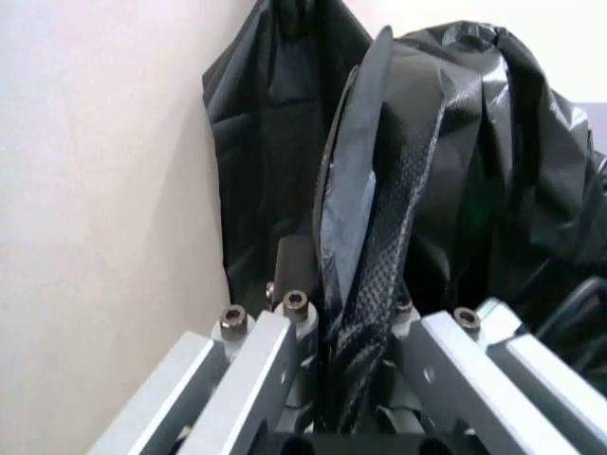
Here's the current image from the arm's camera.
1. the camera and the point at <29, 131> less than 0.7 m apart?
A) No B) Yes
B
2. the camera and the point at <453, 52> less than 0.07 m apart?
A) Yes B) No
B
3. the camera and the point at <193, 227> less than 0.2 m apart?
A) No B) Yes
A
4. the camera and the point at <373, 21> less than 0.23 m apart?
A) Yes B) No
B
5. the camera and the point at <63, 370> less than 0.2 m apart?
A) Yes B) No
B
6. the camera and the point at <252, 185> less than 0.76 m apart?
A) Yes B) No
A
